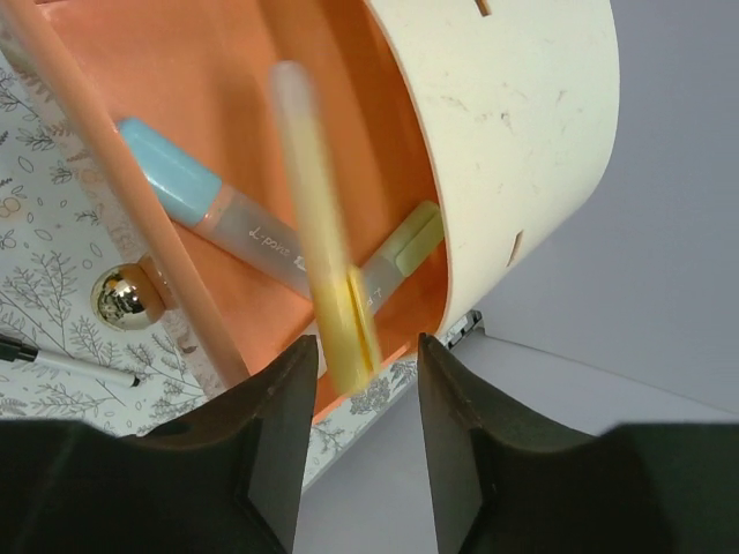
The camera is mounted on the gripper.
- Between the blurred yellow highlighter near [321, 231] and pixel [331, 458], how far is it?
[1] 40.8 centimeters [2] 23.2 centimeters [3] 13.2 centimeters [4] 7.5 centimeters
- 1
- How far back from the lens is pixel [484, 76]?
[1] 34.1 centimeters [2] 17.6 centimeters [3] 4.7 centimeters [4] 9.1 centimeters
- 2
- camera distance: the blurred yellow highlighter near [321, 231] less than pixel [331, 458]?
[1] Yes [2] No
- 1
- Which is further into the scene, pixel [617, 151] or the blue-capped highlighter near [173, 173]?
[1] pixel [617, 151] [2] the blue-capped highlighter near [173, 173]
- 1
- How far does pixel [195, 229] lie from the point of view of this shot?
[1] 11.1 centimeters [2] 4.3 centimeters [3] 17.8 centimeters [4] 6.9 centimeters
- 3
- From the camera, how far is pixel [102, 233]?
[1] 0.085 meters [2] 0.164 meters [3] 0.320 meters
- 3
